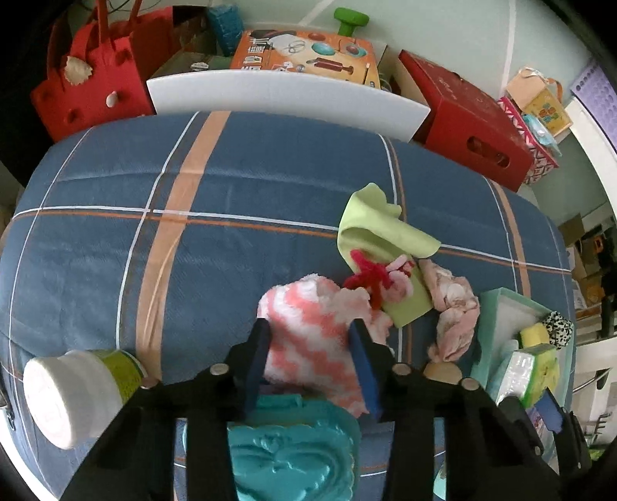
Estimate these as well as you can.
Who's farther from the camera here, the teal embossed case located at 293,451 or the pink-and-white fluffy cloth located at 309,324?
pink-and-white fluffy cloth

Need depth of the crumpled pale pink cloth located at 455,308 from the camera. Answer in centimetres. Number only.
15.9

